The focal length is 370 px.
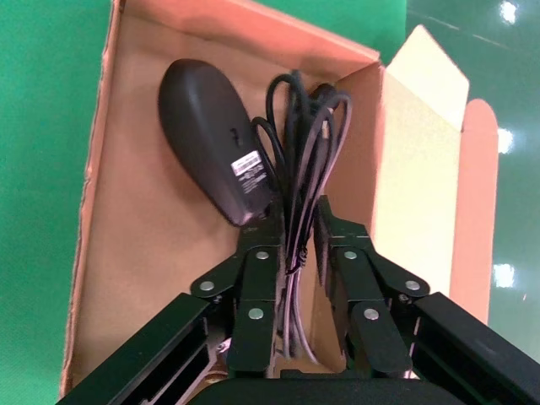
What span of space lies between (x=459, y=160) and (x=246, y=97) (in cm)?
24.1

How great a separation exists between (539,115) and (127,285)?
53.6cm

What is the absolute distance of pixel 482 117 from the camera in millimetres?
403

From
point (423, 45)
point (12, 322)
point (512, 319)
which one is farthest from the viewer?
point (512, 319)

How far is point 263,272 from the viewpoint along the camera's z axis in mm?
106

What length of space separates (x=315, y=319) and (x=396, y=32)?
0.28m

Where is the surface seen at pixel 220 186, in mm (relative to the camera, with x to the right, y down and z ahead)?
(-29, -10, 221)

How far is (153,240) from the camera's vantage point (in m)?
0.24

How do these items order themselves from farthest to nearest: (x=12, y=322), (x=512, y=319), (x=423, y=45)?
(x=512, y=319) > (x=423, y=45) > (x=12, y=322)

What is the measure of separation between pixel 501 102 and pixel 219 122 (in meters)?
0.39

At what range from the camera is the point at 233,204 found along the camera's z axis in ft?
0.73

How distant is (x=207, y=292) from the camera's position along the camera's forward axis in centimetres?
10.0

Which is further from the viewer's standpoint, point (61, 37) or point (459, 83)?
point (459, 83)

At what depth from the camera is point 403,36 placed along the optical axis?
1.174 ft

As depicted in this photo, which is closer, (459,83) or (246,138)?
(246,138)

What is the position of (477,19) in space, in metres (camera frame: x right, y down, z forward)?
(0.242, -0.213, 0.421)

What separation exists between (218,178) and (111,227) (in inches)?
2.84

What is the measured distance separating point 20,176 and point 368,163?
0.22 metres

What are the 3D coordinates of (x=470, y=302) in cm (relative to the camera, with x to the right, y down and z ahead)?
(21.5, 10.7, 38.6)

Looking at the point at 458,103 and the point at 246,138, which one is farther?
the point at 458,103

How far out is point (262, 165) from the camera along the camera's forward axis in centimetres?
23.2

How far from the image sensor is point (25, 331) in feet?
0.68

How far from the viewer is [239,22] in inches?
9.09
